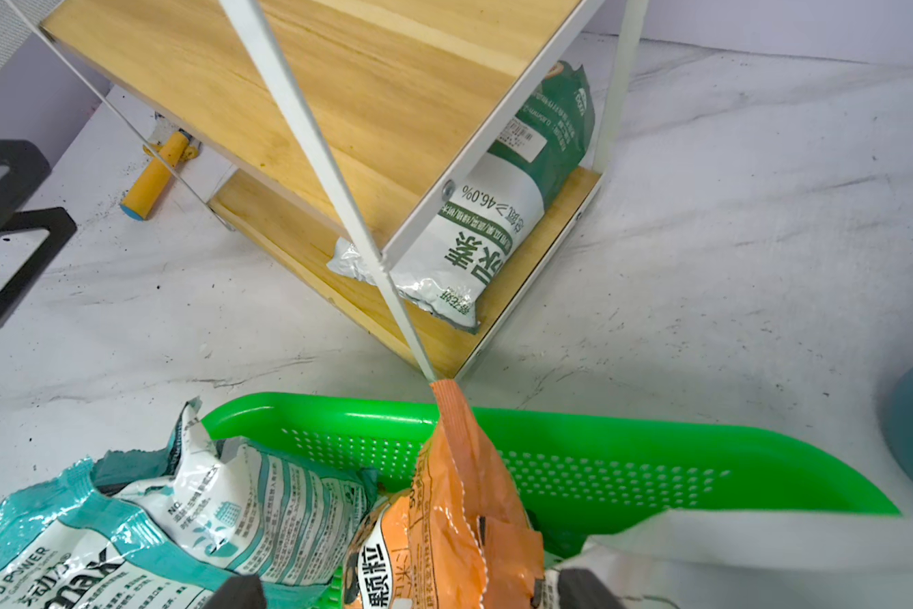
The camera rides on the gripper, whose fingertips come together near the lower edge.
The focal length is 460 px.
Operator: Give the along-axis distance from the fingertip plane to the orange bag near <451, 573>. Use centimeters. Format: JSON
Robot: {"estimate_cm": 5.4}
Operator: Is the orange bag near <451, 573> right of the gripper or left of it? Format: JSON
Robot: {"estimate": "right"}
